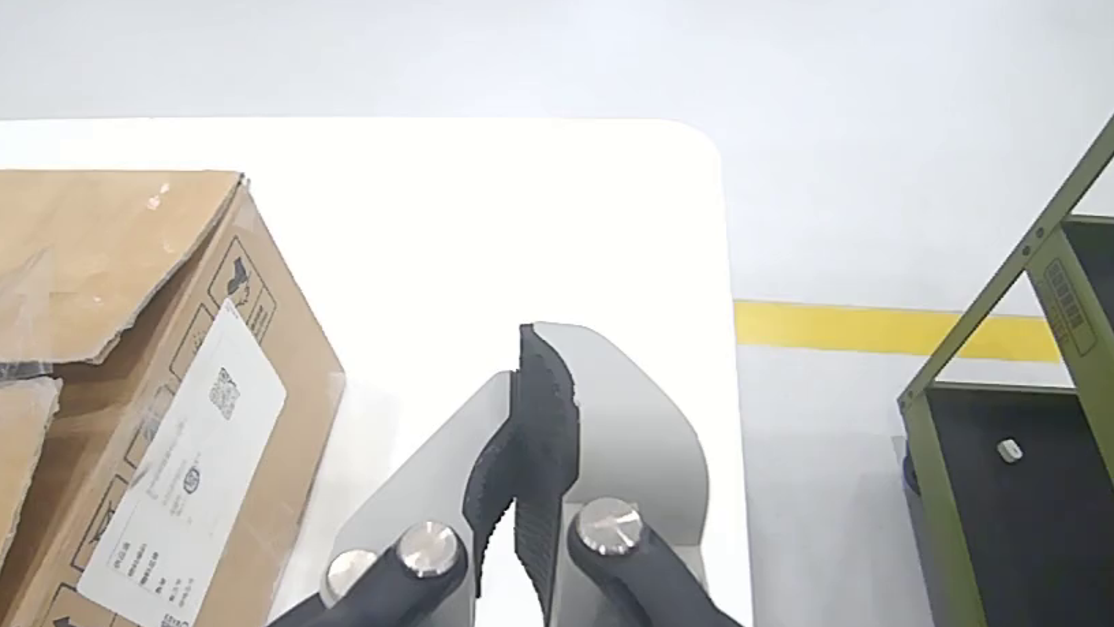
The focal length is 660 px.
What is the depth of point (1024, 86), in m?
1.50
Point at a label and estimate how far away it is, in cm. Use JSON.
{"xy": [160, 549], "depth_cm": 25.9}
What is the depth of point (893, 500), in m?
0.99
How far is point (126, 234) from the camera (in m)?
0.27
